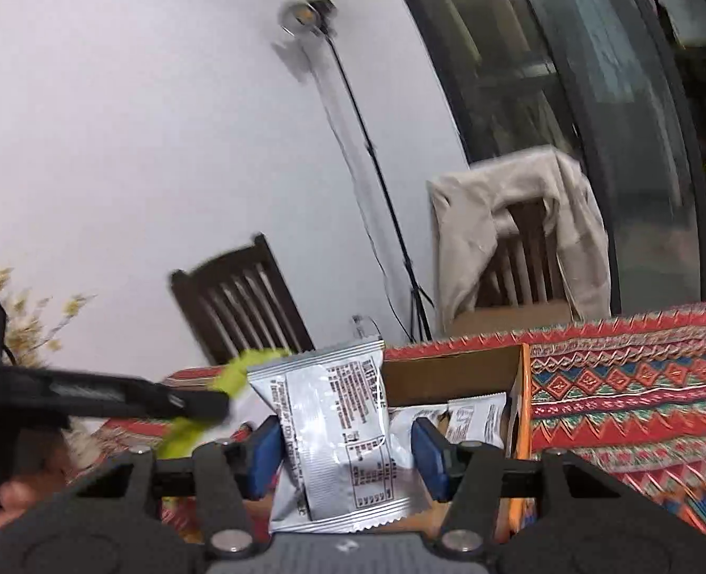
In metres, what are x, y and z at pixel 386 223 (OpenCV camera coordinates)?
(0.153, -0.291, 1.767)

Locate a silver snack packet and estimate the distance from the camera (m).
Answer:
(336, 427), 0.128 m

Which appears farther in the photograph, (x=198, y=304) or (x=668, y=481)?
(x=198, y=304)

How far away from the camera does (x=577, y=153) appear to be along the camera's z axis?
1.549m

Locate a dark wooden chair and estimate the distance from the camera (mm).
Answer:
(242, 300), 1108 mm

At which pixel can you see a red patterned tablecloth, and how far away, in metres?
[664,400], 0.276 metres

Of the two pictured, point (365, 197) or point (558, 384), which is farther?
point (365, 197)

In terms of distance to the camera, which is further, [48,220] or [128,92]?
[128,92]

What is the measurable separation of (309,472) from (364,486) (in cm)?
2.0

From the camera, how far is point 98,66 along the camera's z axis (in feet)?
2.612

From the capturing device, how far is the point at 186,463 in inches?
3.26

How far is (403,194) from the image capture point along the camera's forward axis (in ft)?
5.684

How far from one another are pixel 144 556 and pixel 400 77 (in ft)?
6.149

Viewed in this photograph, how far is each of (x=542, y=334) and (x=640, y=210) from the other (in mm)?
1848

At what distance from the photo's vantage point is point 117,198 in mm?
836

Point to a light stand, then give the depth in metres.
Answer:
(371, 152), 1.674 metres

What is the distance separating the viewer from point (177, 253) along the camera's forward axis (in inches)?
38.23

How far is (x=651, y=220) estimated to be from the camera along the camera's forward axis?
166.6cm

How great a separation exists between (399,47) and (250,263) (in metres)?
1.233

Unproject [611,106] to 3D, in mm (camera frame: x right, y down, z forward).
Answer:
(1397, -1039, 1636)

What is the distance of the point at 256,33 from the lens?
142.9cm
